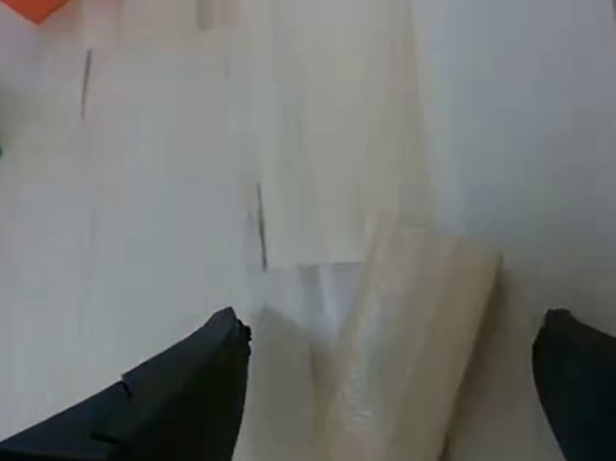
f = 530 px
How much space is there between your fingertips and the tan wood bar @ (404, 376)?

16 mm

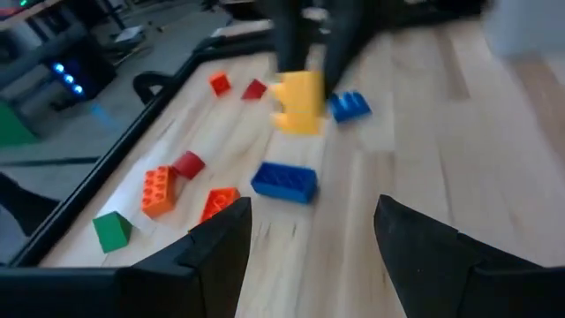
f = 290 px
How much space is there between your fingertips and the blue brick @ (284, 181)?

188 mm

